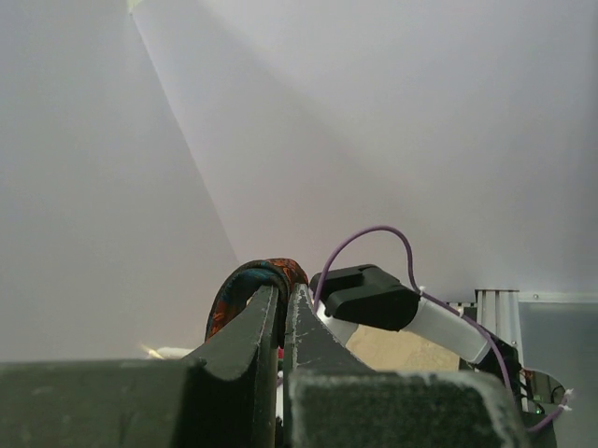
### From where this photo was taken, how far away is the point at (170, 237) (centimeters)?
Maybe 101cm.

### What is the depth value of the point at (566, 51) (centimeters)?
The camera is 63cm from the point at (566, 51).

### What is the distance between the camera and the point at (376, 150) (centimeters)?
Looks like 86cm.

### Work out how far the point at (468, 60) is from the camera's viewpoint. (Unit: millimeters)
Depth: 692mm.

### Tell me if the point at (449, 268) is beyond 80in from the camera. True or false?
False

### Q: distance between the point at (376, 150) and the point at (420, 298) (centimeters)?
Approximately 46cm.

